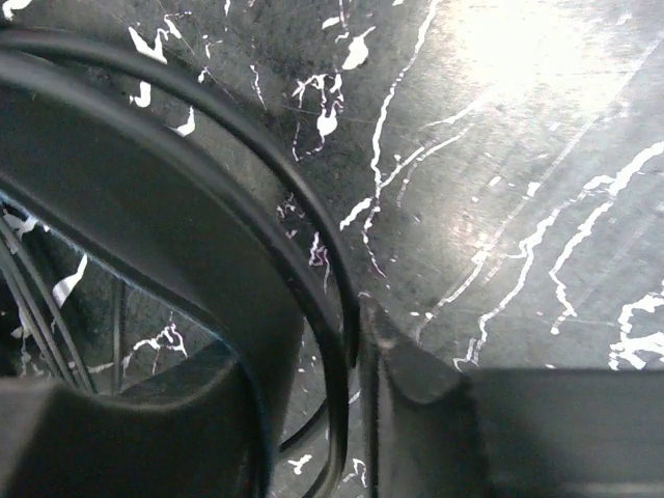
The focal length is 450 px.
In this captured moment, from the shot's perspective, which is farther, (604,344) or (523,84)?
(604,344)

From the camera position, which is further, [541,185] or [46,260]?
[46,260]

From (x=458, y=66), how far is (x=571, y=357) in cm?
11.9

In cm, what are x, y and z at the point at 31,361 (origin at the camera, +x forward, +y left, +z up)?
(20.4, 13.6, -5.1)

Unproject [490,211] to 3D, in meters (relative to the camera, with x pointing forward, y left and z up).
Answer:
(0.148, -0.053, 0.013)

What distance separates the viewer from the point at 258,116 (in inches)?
5.60

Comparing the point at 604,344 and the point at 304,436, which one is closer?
the point at 604,344

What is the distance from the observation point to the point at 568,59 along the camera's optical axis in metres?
0.125

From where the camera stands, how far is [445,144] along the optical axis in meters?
0.140

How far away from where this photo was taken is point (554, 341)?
170 millimetres

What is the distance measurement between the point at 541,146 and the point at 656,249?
5.6 cm

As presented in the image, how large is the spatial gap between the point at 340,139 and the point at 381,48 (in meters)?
0.029

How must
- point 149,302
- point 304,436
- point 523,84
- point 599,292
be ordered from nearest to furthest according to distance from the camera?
1. point 523,84
2. point 599,292
3. point 149,302
4. point 304,436

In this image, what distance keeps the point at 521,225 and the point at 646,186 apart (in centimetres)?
3.9

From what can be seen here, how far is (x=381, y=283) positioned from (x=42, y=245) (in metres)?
0.131

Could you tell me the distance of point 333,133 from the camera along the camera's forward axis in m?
0.142

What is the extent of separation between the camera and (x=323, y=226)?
0.490 ft

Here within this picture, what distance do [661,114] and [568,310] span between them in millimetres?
72

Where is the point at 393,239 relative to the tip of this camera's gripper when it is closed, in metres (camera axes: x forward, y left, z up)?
(0.008, -0.026, 0.023)

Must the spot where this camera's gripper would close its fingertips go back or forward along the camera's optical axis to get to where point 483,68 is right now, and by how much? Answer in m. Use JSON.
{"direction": "back", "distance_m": 0.020}

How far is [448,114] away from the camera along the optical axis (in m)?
0.136

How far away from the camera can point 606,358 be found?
171mm

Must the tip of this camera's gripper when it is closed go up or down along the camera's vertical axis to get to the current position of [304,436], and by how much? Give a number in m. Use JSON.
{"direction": "down", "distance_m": 0.067}

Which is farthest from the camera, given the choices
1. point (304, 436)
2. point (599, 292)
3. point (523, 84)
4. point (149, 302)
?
point (304, 436)

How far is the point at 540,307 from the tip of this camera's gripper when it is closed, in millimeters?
83

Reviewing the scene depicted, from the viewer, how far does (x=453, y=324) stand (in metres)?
0.171

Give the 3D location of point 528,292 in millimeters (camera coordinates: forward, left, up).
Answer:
(161, -71, -16)
